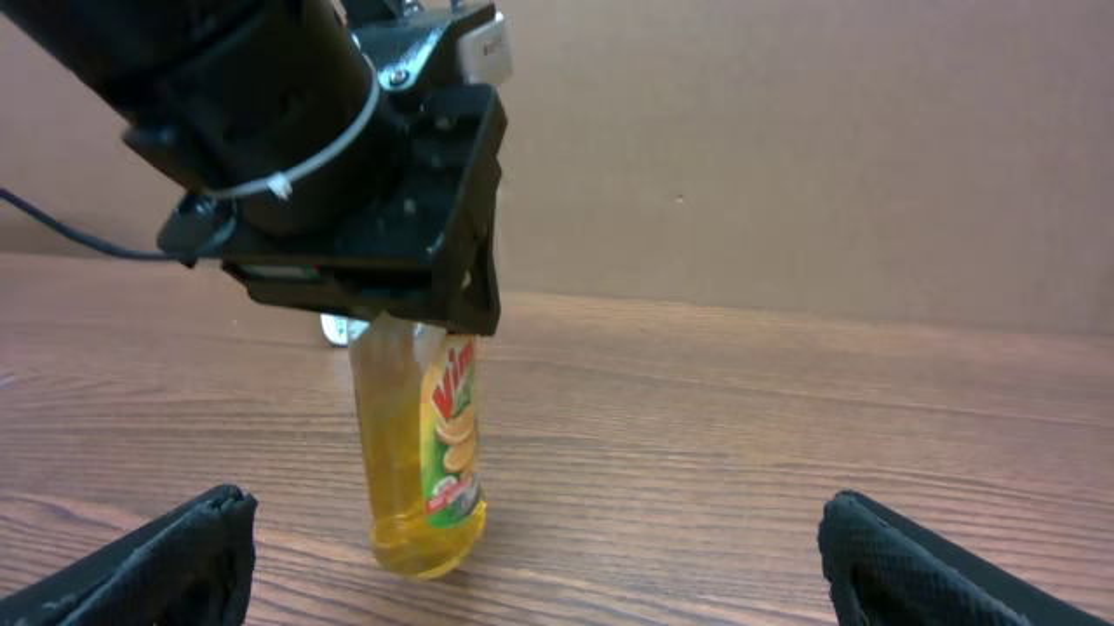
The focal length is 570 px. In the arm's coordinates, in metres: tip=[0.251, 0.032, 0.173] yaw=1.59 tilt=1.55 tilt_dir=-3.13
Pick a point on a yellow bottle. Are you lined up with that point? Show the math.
Yellow bottle: pixel (411, 362)
Spot straight below the gripper: below the image
Offset right in the image ≈ -0.053 m
Offset up in the image ≈ 0.114 m
Image right, in the arm's axes = (cos(yaw), sin(yaw)) = (cos(1.59), sin(1.59)) = (-0.019, 1.000)
Image up, in the arm's axes = (-sin(yaw), cos(yaw)) = (-1.000, -0.019)
Move = offset right · image right + offset up · image up = -0.053 · (-0.019, 1.000) + 0.114 · (-1.000, -0.019) = (-0.113, -0.055) m
Target = tip + move = (0.251, 0.032) + (-0.113, -0.055) = (0.138, -0.023) m
Length of the move = √((-0.113)² + (-0.055)²) = 0.126 m
Lined up (within 0.02 m)? 0.126 ≥ 0.02, so no
